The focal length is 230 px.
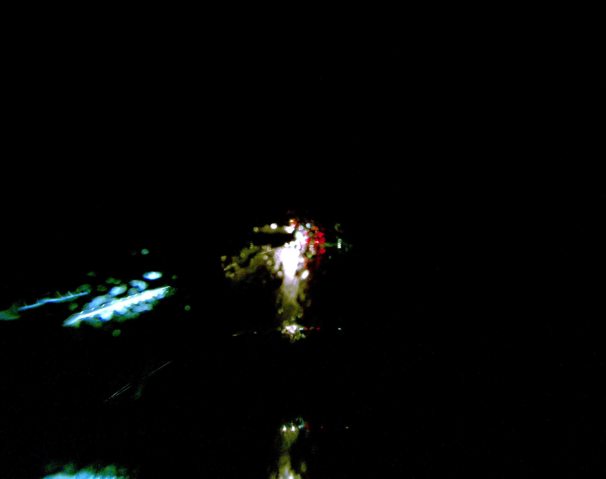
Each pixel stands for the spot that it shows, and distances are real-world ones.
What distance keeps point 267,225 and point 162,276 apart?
20891 millimetres

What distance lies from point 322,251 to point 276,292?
1826 centimetres

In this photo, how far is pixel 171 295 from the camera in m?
4.29

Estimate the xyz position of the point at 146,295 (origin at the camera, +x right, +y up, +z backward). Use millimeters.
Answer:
(-2906, -1029, -4105)

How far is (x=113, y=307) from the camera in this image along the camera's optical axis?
402 cm

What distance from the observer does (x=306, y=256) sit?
24.8 metres

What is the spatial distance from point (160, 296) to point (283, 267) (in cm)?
811

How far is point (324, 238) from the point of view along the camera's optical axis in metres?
24.5

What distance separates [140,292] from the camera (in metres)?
4.14

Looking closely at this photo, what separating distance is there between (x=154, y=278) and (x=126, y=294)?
1.53ft

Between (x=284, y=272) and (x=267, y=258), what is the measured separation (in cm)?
1477

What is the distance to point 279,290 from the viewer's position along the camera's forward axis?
6.82m

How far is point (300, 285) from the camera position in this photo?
7.42 m

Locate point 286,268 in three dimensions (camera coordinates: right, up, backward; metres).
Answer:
(-1.07, -1.56, -11.78)

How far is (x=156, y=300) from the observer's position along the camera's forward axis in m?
4.12

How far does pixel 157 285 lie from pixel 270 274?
547 centimetres

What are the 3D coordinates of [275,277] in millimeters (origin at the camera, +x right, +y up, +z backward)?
(-1226, -1524, -8810)

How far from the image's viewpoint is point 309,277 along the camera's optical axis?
893cm
